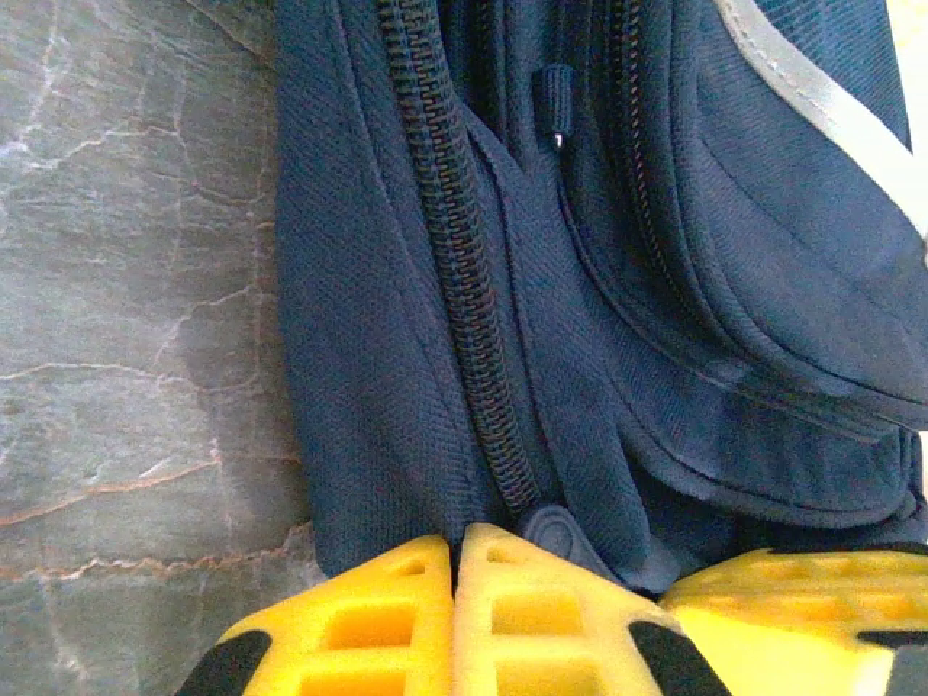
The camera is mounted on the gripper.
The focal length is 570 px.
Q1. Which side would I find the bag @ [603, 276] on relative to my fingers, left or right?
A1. My answer: right.

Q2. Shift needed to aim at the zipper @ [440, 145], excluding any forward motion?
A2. 0.004 m to the left and 0.061 m up, then it's aligned.

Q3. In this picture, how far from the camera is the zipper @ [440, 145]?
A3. The zipper @ [440, 145] sits about 0.094 m away.

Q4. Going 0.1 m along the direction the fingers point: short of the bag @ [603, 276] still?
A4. No

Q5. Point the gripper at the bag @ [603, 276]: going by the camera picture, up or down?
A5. Shift up, then it points at the bag @ [603, 276].

